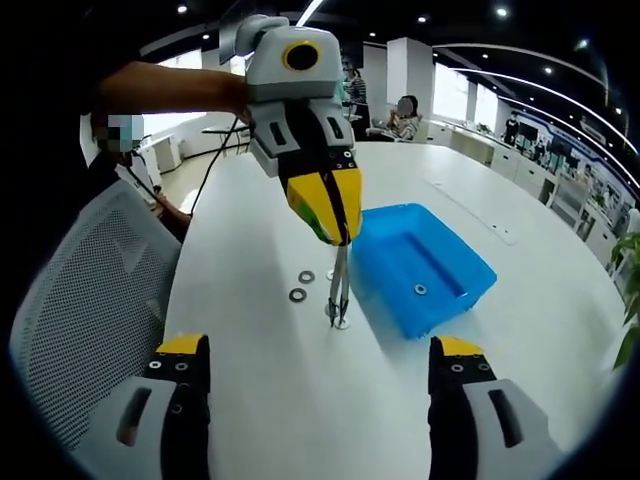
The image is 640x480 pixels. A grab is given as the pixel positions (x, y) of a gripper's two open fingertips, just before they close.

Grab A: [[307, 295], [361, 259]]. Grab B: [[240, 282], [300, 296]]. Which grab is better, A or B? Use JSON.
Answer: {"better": "A", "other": "misses"}

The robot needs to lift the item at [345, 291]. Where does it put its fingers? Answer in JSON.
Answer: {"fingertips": [[315, 278], [354, 265]]}

